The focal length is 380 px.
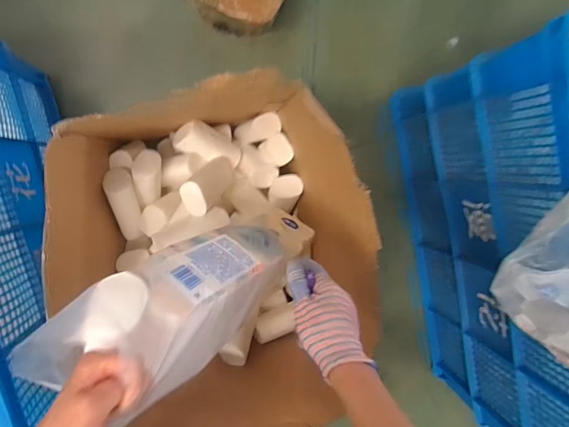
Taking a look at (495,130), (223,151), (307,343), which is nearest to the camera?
(307,343)

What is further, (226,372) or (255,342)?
(255,342)

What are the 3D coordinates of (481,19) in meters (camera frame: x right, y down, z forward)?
(0.489, -0.498, 1.041)

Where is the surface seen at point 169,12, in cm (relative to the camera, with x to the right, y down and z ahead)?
(-29.4, -50.6, 90.8)

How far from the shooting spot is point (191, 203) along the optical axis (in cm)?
67.5

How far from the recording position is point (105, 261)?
2.188 feet

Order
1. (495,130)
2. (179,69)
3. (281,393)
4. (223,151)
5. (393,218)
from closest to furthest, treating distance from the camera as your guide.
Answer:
(281,393), (495,130), (223,151), (179,69), (393,218)

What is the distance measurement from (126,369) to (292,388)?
388 mm

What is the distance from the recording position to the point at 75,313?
33.0 cm

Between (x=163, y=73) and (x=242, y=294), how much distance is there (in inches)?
28.06

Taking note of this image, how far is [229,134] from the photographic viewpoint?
0.84 metres

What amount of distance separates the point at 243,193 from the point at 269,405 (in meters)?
0.41

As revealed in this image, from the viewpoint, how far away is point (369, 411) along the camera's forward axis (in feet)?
1.20

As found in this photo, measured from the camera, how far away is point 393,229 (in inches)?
42.48

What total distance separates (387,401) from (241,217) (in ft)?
1.75

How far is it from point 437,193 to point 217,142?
0.49m

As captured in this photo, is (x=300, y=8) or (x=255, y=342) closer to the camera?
(x=255, y=342)

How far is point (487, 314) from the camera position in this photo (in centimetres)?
84.5

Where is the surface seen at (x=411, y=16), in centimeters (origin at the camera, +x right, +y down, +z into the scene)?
(30.2, -48.9, 98.2)

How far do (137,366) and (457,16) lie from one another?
43.53 inches

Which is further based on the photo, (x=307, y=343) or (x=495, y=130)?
(x=495, y=130)

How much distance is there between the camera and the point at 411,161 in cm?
97.7

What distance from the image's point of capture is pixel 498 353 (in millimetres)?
830
